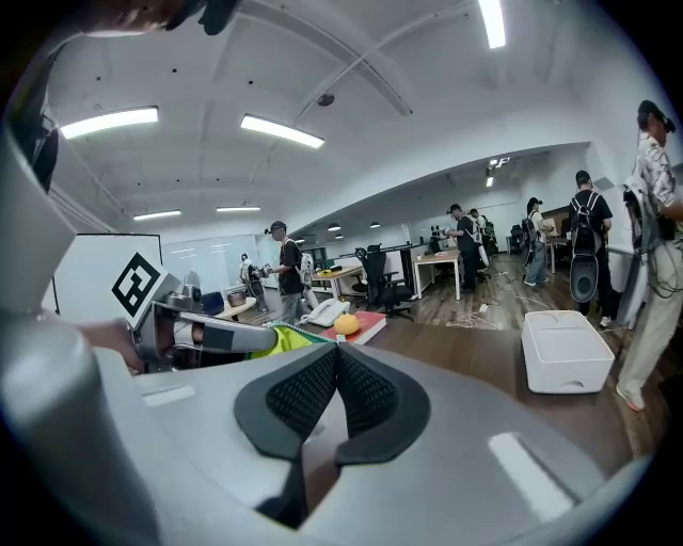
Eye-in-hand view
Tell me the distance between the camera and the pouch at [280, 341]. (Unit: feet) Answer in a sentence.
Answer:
The depth is 0.6 feet.
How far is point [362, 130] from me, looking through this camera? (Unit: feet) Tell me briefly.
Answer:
Estimated at 9.1 feet.
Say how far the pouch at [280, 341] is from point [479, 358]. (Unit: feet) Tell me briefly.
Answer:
About 1.8 feet, straight-line.
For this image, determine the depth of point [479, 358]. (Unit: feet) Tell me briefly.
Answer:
Approximately 1.1 feet.
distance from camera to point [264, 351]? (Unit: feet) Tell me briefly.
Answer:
0.5 feet from the camera.
